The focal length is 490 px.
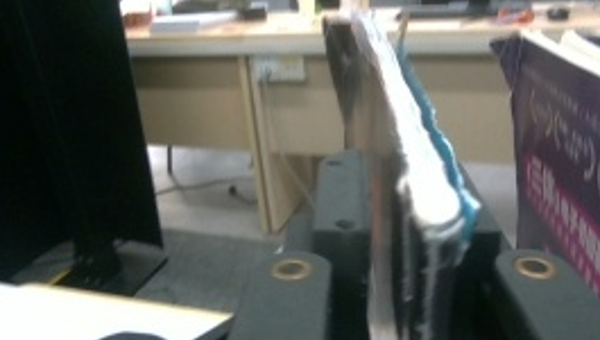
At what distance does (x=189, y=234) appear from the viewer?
1.88 meters

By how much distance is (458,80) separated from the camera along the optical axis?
4.485 ft

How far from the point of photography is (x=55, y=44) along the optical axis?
4.409 ft

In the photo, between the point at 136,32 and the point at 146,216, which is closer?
the point at 146,216

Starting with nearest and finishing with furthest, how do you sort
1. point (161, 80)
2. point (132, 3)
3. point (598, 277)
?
point (598, 277)
point (161, 80)
point (132, 3)

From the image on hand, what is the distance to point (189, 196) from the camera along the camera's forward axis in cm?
221.7

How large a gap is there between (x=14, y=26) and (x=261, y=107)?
2.302 feet

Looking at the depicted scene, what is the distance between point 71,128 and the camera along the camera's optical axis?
4.743 ft

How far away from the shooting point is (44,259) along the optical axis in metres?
1.64

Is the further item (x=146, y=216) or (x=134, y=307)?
(x=146, y=216)

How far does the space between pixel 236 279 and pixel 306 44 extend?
0.76m

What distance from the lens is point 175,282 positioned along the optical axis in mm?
1598

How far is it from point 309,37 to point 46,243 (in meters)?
1.03

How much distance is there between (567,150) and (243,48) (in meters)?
1.46

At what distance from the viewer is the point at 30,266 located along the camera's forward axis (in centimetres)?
160.7

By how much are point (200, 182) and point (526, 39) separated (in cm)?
219.7

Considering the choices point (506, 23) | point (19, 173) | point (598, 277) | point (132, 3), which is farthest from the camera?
point (132, 3)

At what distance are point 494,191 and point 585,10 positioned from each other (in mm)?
776

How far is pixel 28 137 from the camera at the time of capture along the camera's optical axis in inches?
57.86

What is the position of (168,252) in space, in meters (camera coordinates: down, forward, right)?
(0.287, 1.764, -0.451)

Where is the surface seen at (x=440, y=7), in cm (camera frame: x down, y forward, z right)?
(-56.3, 166.0, 48.9)

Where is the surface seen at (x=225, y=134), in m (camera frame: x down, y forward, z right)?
(-0.122, 1.731, -0.254)

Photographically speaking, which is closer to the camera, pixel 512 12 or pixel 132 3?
pixel 512 12
